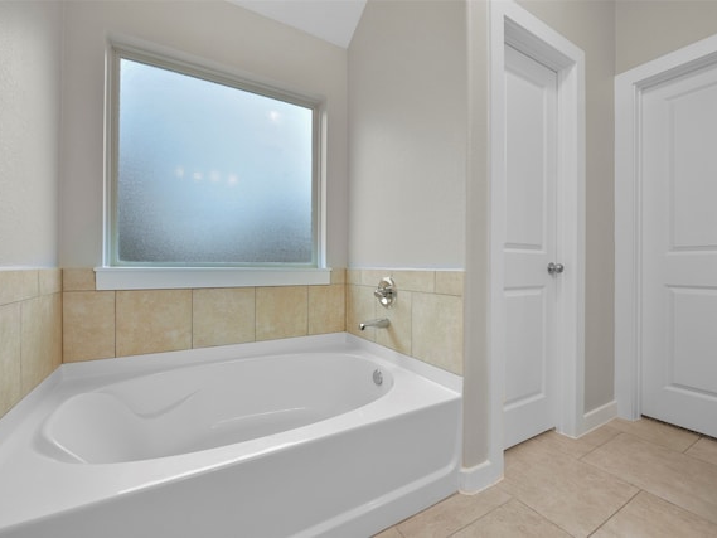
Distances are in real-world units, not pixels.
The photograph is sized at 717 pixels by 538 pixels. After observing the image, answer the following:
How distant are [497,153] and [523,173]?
0.37 meters

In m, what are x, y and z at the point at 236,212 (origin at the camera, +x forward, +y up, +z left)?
(1.79, 0.31, 0.66)

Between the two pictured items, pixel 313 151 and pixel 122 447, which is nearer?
pixel 122 447

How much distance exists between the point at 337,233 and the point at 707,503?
197 cm

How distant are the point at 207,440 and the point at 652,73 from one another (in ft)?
9.56

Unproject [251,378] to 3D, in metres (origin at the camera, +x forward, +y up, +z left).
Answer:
(1.64, -0.55, 0.53)

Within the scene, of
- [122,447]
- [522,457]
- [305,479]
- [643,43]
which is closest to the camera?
[305,479]

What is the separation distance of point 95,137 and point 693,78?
2.88 m

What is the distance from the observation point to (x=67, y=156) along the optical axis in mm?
1366

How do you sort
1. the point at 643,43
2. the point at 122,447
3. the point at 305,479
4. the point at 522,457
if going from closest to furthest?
the point at 305,479 < the point at 122,447 < the point at 522,457 < the point at 643,43

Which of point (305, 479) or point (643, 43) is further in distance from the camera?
point (643, 43)

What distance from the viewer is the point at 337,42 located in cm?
198

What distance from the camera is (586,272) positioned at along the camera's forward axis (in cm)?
170

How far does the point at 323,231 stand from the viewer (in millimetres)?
2017

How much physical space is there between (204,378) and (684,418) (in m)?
2.46

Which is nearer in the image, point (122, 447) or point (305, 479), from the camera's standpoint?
point (305, 479)

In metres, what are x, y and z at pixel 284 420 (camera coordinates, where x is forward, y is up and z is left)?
(1.67, -0.77, 0.38)

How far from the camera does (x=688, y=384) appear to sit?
5.48ft

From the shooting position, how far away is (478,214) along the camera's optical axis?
126cm

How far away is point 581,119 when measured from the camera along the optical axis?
5.42 ft

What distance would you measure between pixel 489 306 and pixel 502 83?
0.90 m

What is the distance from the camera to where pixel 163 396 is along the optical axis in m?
1.44

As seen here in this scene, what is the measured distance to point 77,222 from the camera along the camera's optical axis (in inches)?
54.6
